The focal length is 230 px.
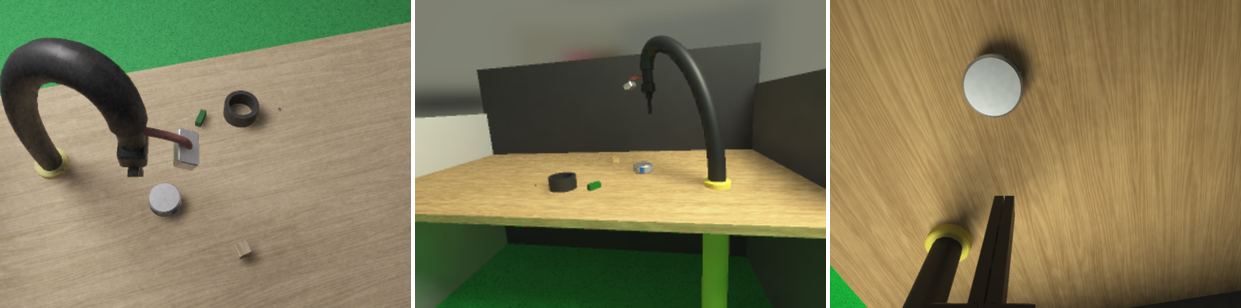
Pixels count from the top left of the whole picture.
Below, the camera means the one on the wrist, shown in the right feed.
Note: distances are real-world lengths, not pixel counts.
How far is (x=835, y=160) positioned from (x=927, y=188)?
159mm

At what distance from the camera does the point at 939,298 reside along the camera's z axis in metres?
0.34

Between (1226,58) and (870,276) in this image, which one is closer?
(1226,58)

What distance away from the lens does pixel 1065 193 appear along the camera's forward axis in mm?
436

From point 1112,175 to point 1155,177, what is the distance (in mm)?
79

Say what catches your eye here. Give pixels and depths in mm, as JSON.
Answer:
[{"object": "can", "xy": [993, 85], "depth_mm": 315}]

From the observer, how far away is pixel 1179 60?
344 mm

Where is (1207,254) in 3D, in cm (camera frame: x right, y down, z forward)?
(36.8, 21.6, 51.6)

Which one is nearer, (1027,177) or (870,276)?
(1027,177)

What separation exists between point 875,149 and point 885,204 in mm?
115

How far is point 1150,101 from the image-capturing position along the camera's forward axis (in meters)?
0.37

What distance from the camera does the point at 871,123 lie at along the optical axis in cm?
36.7

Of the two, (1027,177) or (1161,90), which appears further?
(1027,177)

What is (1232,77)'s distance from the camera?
14.07 inches

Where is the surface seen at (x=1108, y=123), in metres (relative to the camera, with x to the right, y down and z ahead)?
(0.116, -0.049, 0.381)

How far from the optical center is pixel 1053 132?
1.262 feet

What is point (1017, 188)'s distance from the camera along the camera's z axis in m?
0.43

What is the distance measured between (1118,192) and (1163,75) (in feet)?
0.69
